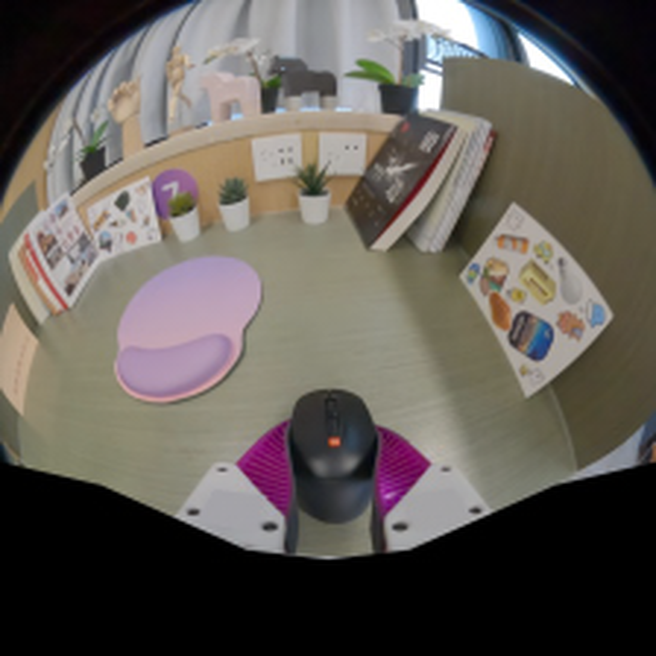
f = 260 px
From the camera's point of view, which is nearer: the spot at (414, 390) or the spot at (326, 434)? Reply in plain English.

That's the spot at (326, 434).

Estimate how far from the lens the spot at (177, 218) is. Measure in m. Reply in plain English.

Depth: 0.389m.

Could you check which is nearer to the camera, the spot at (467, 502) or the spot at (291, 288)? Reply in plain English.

The spot at (467, 502) is closest.

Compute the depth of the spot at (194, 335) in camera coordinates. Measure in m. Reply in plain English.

It's roughly 0.273m from the lens.

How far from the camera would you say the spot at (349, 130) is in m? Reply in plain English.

The camera is 0.365m from the spot at (349, 130).

